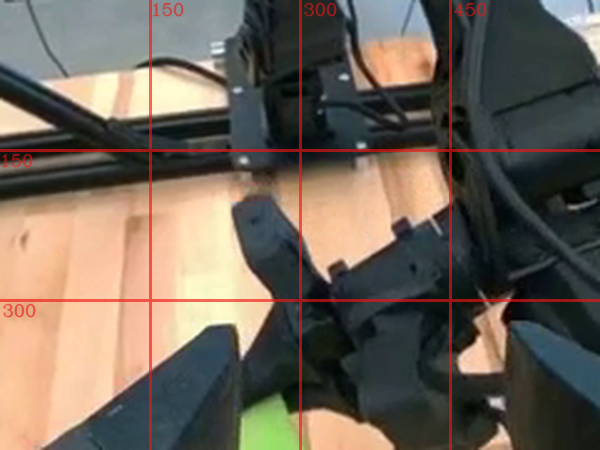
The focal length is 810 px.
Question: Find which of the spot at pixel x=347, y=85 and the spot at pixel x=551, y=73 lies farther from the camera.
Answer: The spot at pixel x=347, y=85

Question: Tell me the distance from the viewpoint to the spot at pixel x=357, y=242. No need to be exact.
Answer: 682mm

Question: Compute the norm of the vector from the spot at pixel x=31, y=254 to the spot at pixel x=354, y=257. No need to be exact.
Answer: 277mm

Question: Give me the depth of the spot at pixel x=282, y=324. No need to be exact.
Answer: 414mm

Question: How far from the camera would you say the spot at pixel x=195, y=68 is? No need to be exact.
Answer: 866mm

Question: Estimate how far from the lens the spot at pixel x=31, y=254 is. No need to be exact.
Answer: 698mm

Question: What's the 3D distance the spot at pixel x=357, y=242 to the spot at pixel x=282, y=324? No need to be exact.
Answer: 276mm

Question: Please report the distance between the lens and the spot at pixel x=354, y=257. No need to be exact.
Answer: 670mm

